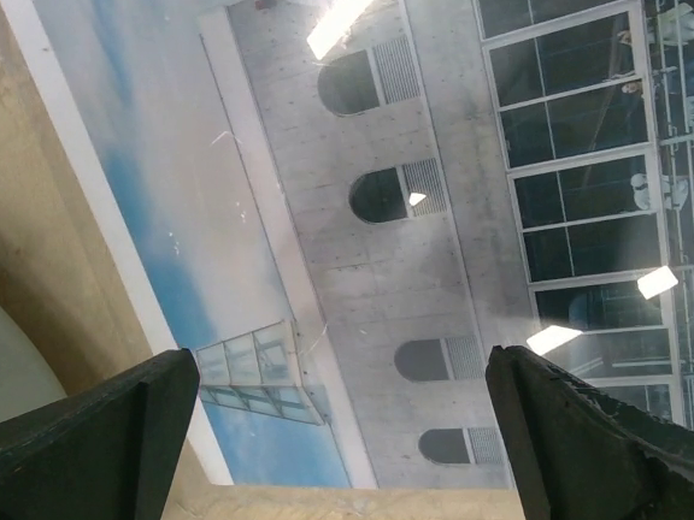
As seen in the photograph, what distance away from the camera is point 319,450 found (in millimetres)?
217

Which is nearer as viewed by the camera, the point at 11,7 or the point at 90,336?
the point at 11,7

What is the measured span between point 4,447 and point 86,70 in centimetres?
15.2

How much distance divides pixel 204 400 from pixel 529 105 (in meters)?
0.175

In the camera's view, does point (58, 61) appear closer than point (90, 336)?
Yes

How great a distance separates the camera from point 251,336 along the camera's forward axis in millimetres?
205

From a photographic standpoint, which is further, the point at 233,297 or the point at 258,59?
the point at 233,297

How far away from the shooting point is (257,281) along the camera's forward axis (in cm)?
19.5

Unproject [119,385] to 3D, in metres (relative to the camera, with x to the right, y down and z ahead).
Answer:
(-0.048, 0.027, 0.110)

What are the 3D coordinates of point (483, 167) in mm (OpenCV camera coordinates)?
(42, -28, 156)

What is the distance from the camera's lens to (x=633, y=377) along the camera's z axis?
162mm

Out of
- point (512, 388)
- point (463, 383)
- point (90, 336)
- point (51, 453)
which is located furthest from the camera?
point (90, 336)

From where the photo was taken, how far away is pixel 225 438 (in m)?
0.231

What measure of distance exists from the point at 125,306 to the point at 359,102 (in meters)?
0.133

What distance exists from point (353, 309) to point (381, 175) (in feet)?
0.166

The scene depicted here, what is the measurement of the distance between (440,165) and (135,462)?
11.5cm

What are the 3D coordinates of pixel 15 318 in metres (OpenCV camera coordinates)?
(-0.153, 0.027, 0.245)

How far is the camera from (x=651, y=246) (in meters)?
0.147

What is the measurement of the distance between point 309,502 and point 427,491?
0.184 feet

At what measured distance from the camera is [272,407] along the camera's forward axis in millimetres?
216

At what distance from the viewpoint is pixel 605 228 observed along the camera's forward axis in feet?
0.489

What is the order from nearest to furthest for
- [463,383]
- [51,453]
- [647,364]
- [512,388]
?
[51,453] → [512,388] → [647,364] → [463,383]

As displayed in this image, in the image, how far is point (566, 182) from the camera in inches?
5.85
